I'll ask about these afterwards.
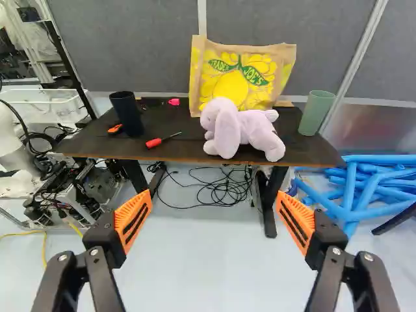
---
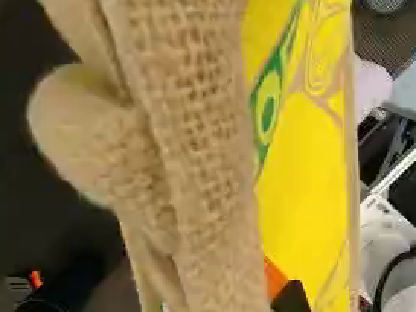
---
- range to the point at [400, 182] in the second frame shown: 27.8 in
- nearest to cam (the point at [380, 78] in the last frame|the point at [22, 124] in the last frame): the point at [380, 78] in the last frame
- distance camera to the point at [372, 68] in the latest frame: 20.0 in
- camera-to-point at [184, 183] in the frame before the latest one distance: 50.7 in
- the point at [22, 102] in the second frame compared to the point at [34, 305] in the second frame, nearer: the point at [34, 305] in the second frame
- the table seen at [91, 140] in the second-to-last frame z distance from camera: 25.0 in
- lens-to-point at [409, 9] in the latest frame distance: 21.1 in
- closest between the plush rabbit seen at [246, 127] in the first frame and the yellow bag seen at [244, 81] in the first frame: the plush rabbit
